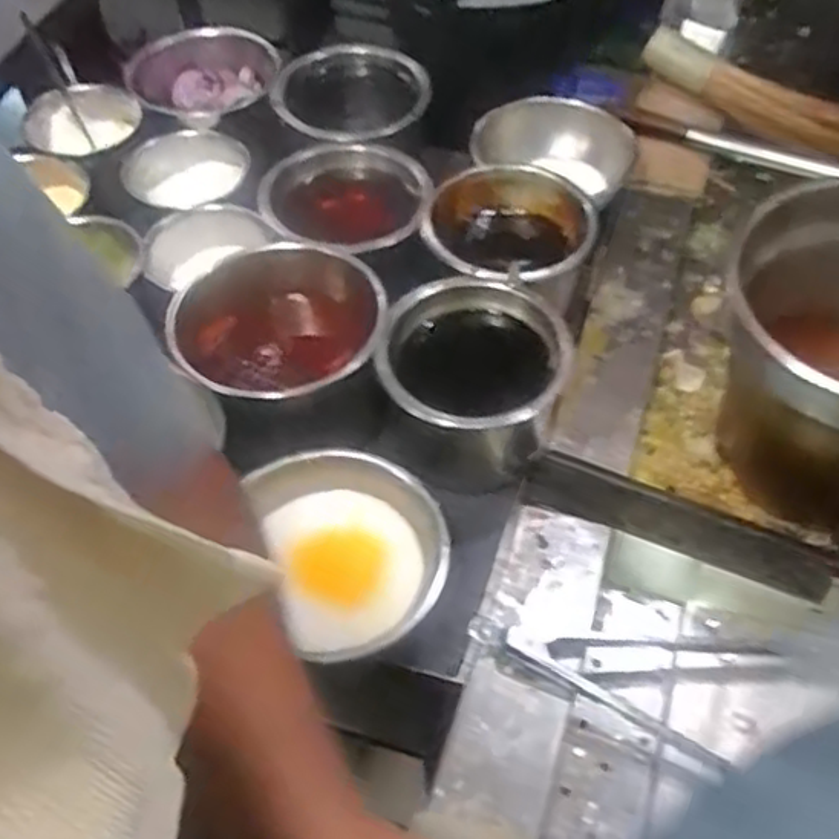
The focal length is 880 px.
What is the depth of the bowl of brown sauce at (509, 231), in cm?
82.4
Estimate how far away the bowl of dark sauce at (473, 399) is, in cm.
74.5
